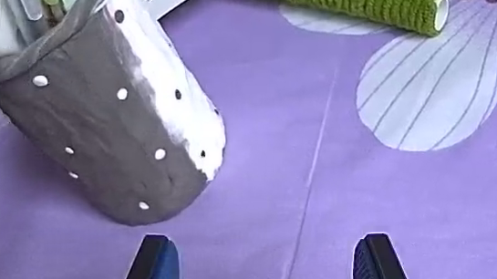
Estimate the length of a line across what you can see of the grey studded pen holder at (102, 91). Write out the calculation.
True size: about 6.2 cm
Opposite edges: (53, 160), (171, 45)
Size in the image = sqrt((171 - 53)^2 + (160 - 45)^2) = 165 px
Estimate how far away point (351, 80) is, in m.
0.24
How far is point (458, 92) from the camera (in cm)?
21.8
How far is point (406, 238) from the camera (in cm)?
18.6
